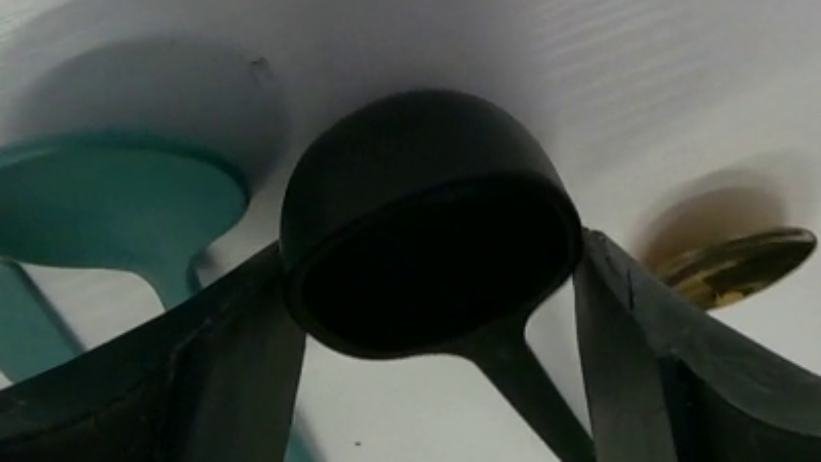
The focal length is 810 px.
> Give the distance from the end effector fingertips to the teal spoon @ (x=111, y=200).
The fingertips are 0.057 m from the teal spoon @ (x=111, y=200).
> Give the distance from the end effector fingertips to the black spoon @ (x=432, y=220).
The fingertips are 0.012 m from the black spoon @ (x=432, y=220).
